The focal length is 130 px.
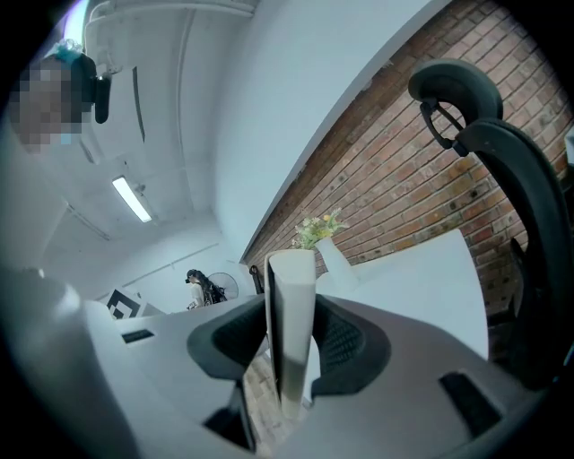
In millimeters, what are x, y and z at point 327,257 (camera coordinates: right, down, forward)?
(152, 117, 515)

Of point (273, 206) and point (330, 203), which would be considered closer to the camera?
point (330, 203)

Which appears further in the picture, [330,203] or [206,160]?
[206,160]

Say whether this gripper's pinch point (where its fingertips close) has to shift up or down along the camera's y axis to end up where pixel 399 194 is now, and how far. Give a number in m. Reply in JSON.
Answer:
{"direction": "up", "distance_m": 0.210}

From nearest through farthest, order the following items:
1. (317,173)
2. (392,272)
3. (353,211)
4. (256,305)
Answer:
(256,305), (392,272), (353,211), (317,173)

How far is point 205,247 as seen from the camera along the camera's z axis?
2.92 meters

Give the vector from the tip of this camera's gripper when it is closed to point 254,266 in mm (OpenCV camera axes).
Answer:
(-676, 706, 2449)

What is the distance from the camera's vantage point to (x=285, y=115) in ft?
2.15

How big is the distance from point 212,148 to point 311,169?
1.87 m

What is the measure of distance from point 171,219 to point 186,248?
0.93 meters

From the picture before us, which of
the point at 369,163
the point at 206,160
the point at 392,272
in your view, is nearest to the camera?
the point at 392,272

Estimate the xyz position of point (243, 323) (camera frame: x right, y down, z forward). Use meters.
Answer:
(-0.029, 0.061, 0.073)

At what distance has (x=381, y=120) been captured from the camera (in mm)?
439

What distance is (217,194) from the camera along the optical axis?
2.33 meters

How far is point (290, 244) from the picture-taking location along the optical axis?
1358 millimetres

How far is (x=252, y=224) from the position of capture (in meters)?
1.54

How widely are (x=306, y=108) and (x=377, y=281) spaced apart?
0.84m

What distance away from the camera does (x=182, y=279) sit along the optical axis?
2.44 meters

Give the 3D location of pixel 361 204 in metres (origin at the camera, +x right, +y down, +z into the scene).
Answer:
(0.396, -0.127, 0.679)

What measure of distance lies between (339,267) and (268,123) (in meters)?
0.96

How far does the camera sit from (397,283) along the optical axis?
0.33m

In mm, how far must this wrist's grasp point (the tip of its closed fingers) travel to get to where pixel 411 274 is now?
434

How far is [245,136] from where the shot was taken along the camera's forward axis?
1.02 m

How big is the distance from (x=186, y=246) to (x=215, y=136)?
2537 mm

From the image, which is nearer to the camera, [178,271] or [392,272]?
[392,272]

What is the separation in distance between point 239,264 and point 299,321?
10.867ft

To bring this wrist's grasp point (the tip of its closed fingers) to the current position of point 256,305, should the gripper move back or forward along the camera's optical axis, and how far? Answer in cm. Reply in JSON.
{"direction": "back", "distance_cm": 1.8}
